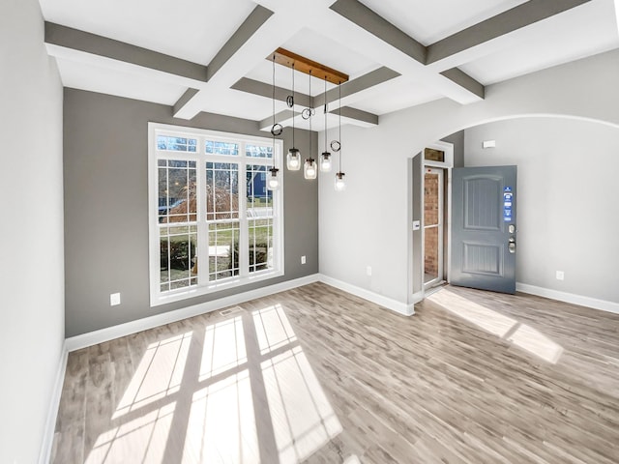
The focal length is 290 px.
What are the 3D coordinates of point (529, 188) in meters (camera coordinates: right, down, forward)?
(3.48, -0.70, 4.63)

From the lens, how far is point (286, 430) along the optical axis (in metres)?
2.02

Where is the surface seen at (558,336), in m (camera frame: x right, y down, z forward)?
(2.79, 1.17, 3.28)

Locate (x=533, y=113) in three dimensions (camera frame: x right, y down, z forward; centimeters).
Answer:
(211, -111, 276)

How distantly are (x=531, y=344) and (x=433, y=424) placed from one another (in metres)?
1.85

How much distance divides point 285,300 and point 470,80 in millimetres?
3562

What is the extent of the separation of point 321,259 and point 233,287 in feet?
5.68

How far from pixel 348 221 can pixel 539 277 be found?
3.11m

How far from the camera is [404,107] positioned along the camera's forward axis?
149 inches

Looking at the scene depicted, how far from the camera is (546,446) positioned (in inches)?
73.3

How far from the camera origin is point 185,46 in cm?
225

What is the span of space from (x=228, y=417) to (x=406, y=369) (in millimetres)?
1591

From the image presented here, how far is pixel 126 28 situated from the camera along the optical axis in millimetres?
2004

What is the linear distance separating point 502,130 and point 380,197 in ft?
8.36

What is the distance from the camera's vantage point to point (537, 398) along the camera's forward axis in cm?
230

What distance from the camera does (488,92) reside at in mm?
3018

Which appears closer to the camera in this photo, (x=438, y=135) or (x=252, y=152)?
(x=438, y=135)

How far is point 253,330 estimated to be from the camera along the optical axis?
352 cm

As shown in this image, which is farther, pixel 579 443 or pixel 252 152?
pixel 252 152

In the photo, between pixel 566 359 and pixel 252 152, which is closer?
pixel 566 359

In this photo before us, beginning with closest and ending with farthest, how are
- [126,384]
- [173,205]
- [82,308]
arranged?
[126,384] → [82,308] → [173,205]

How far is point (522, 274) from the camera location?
15.7 ft

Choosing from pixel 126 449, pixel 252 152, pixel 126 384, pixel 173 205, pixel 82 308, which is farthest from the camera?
pixel 252 152
